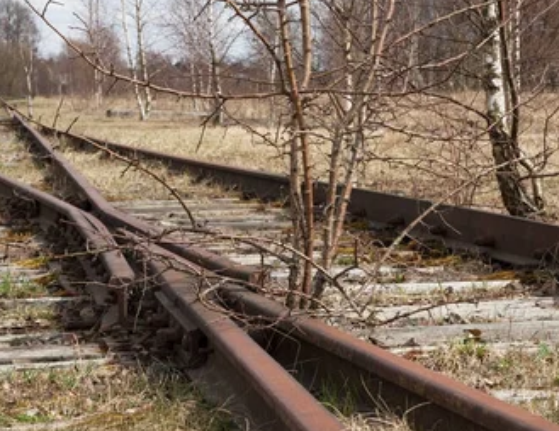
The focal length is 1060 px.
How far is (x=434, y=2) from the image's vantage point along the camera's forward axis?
7007mm

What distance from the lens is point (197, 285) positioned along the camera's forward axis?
3962 mm

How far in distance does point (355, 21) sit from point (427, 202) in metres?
2.08

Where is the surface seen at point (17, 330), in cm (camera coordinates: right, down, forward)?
(-109, 48, 456)

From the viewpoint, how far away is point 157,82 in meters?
3.97

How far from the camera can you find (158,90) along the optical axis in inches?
145

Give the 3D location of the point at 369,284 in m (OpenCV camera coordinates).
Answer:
(0.42, 0.32, 4.95)

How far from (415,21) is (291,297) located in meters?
1.83

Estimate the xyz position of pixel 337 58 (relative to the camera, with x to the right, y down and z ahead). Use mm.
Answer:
(255, -697, 4665)

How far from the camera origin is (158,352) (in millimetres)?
4048

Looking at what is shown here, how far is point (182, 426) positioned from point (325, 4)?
7.05 feet

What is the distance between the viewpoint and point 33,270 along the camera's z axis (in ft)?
19.6

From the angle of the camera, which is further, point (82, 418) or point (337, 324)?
point (337, 324)

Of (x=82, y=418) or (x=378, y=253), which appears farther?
(x=378, y=253)

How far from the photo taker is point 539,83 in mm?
6590

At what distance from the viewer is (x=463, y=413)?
2572mm

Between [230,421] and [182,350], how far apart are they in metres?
0.83

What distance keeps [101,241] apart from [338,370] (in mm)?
2292

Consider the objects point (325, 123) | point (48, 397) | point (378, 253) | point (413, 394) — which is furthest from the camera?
point (378, 253)

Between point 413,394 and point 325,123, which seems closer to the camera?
point 413,394

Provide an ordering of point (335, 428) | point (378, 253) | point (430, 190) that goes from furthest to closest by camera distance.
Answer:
point (430, 190), point (378, 253), point (335, 428)

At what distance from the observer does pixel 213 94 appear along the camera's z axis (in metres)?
3.79

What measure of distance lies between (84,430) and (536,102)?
5.17 meters
